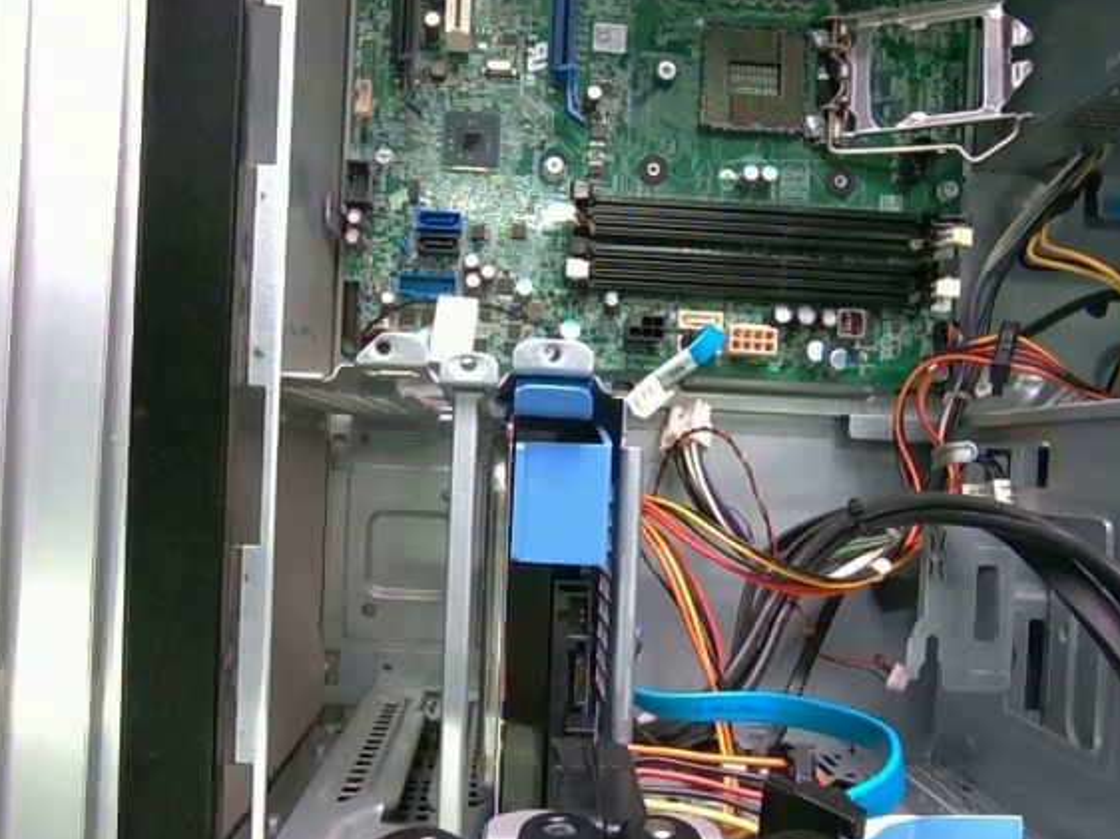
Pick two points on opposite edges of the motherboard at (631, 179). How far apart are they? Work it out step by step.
True size: about 24.5 cm
Opposite edges: (344, 173), (960, 186)
Apparent size = sqrt((960 - 344)^2 + (186 - 173)^2) = 616 px
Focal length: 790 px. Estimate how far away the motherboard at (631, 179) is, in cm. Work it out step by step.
Distance from the camera = focal length * true size / apparent size = 790 * 24.5 / 616 = 31.4 cm
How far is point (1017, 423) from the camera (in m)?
0.270
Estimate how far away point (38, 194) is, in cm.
32.2
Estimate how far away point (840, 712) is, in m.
0.194
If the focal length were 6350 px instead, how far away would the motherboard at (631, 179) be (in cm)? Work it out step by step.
Distance from the camera = focal length * true size / apparent size = 6350 * 24.5 / 616 = 252.6 cm
